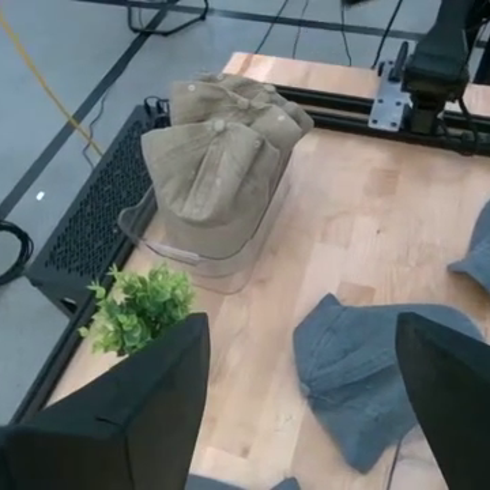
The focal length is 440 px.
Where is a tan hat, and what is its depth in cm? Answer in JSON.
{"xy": [213, 161], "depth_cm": 53.8}
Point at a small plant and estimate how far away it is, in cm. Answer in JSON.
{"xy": [149, 305], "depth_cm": 44.0}
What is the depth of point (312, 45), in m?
2.49
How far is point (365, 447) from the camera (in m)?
0.45
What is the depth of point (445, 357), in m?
0.08
